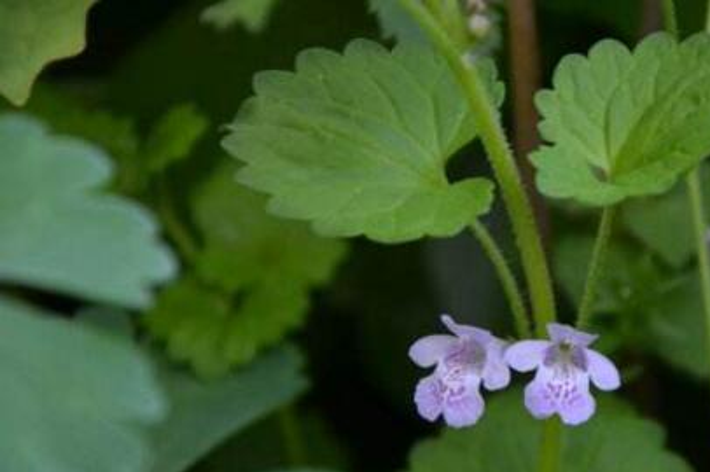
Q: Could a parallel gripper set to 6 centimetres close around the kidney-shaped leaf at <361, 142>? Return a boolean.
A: true
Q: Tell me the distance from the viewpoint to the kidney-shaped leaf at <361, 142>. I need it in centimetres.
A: 29.2 centimetres
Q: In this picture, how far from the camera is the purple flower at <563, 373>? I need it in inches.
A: 11.3 inches
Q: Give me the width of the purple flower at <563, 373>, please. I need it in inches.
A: 0.4 inches
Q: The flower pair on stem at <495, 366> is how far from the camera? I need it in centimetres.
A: 29.0 centimetres
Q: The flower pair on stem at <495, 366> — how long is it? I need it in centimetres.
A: 2.1 centimetres
